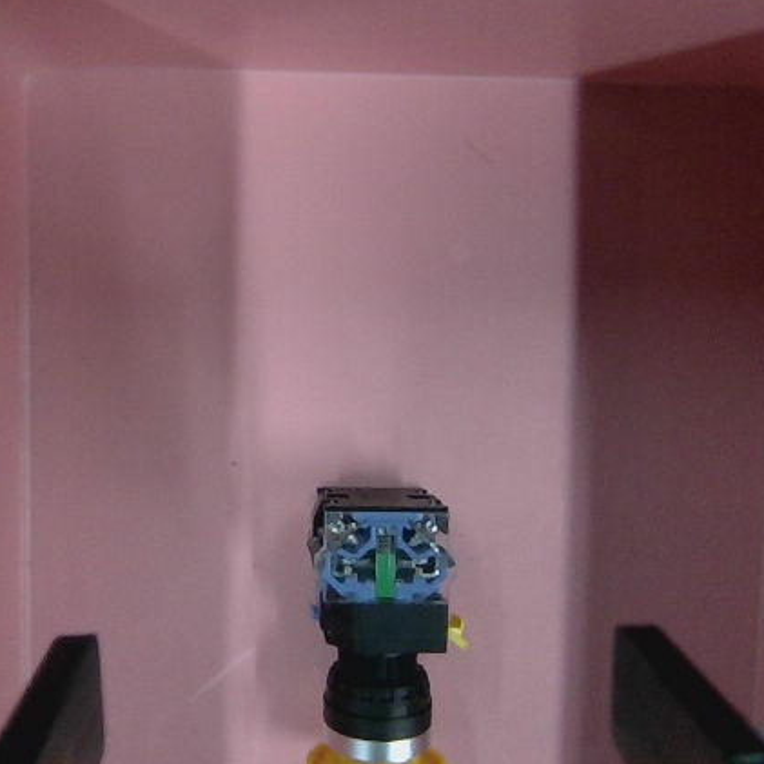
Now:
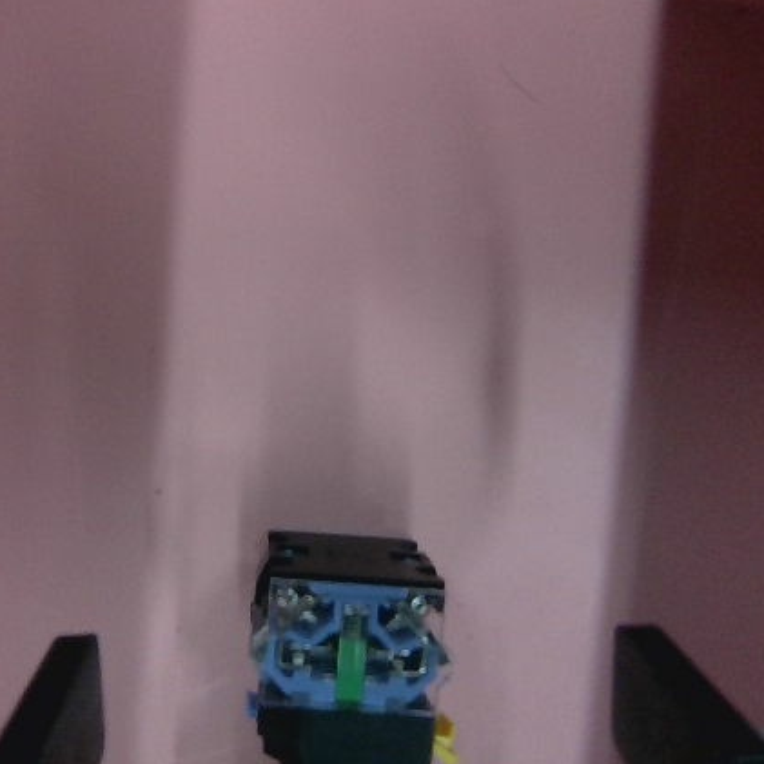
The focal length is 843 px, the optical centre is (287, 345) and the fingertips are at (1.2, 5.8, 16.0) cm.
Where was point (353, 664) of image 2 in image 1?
[387, 570]
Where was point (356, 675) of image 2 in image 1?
[389, 579]
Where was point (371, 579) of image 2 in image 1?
[395, 508]
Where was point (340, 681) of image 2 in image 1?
[378, 583]
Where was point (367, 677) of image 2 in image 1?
[397, 580]
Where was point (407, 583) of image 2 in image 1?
[422, 509]
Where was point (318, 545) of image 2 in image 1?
[355, 492]
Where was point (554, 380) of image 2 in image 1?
[519, 365]
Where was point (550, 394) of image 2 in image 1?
[517, 376]
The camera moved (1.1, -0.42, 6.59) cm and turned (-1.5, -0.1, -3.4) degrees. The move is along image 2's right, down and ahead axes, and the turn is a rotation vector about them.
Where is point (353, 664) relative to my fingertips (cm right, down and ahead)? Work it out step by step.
Same point in image 1: (387, 570)
Lens distortion: small
With the camera's turn undone = (387, 570) rotated by (1.5, 0.1, 3.4) degrees = (375, 552)
Parallax in y = 552 - 664 = -112 px
Pixels from centre = 552 - 345 = 207 px
Depth = (focal length · move down - pixels from centre · move ahead) / parallax = (843 · (-0.42) - 207 · 6.59) / (-112) = (-354.06 - 1364.13) / (-112) = -1718.19 / (-112) = 15.3 cm
Right of the camera = (x - centre x) · depth / focal length = (353 - 287) · 15.3 / 843 = 1.2 cm
Down from the camera = (y - centre y) · depth / focal length = (664 - 345) · 15.3 / 843 = 5.8 cm
Offset = (right, down, depth) - fingertips = (1.2, 5.8, 15.3) - (1.2, 5.8, 16.0) = (0.0, 0.0, -0.7) cm
If I closed now, would that point be between the fingertips? yes
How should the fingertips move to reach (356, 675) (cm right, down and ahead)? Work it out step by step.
Same point in image 1: (389, 579)
Lens distortion: small
With the camera's turn undone = (389, 579) rotated by (1.5, 0.1, 3.4) degrees = (376, 561)
Parallax in y = 561 - 675 = -114 px
Pixels from centre = 561 - 345 = 216 px
Depth = (focal length · move down - pixels from centre · move ahead) / parallax = (843 · (-0.42) - 216 · 6.59) / (-114) = (-354.06 - 1423.44) / (-114) = -1777.5 / (-114) = 15.6 cm
Right of the camera = (x - centre x) · depth / focal length = (356 - 287) · 15.6 / 843 = 1.3 cm
Down from the camera = (y - centre y) · depth / focal length = (675 - 345) · 15.6 / 843 = 6.1 cm
Offset = (right, down, depth) - fingertips = (1.3, 6.1, 15.6) - (1.2, 5.8, 16.0) = (0.1, 0.3, -0.4) cm
If I closed now, would that point be between the fingertips? yes
